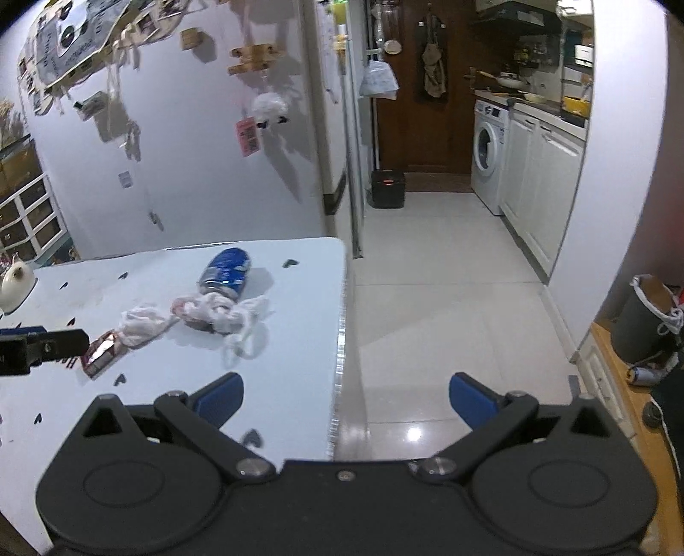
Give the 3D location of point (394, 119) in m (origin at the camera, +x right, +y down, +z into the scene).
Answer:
(0.400, -1.587, 2.518)

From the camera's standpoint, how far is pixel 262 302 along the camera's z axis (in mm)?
498

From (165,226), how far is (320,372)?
891mm

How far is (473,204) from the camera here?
93.39 inches

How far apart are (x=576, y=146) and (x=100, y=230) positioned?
2056mm

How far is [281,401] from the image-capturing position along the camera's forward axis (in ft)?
1.20

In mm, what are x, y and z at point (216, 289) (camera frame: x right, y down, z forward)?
(-208, -12, 471)

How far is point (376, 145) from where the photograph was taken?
258.4 cm

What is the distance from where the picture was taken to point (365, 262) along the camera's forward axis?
6.094 ft

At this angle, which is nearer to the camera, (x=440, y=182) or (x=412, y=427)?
(x=412, y=427)

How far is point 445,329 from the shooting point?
56.04 inches

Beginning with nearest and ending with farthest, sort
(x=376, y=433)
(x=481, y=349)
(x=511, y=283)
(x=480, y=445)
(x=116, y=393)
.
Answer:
(x=480, y=445) < (x=116, y=393) < (x=376, y=433) < (x=481, y=349) < (x=511, y=283)

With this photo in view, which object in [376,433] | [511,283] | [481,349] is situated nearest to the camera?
[376,433]

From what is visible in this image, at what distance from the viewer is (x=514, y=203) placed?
1.84 meters

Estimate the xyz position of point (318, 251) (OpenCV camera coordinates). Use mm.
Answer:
(-59, -86, 601)

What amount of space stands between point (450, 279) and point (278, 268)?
1.31 meters

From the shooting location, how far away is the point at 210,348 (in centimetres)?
43.7

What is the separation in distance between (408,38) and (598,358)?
269.9 centimetres

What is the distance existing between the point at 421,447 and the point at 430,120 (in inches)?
103.87

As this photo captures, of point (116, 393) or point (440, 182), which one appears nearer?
point (116, 393)

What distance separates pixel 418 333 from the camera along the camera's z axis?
141.9cm

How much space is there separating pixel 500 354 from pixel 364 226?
130.7 centimetres
